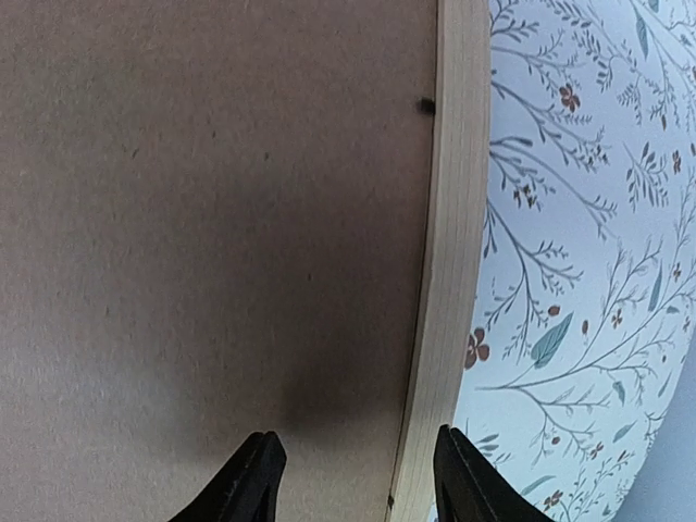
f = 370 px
Input: From the camera, how far is the point at [100, 239]? I need it in cm. Digits only.
Output: 8.2
Input: Work out whether the point at [541, 484] or the point at [119, 23] is the more distant one.
Output: point at [541, 484]
Input: What distance is the point at [313, 337] from the camera at? I need it in cm. Digits only.
Output: 10.5
Input: Find the distance between the point at [132, 197] and the camera. I need it in cm. Digits only.
Output: 8.4
